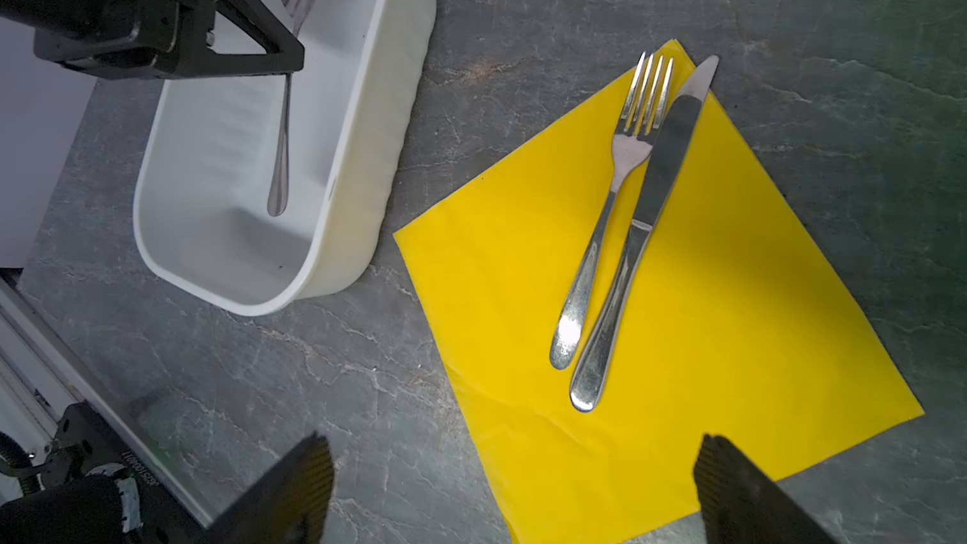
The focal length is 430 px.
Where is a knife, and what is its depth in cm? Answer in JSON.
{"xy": [669, 152], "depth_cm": 23.1}
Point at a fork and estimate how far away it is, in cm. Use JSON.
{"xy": [643, 111], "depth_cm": 23.9}
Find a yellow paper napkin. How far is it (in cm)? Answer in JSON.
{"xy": [750, 356], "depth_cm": 20.6}
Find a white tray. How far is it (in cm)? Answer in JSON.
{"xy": [252, 260], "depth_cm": 31.1}
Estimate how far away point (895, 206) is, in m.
0.196
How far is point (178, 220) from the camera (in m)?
0.301
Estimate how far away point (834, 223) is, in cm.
20.3
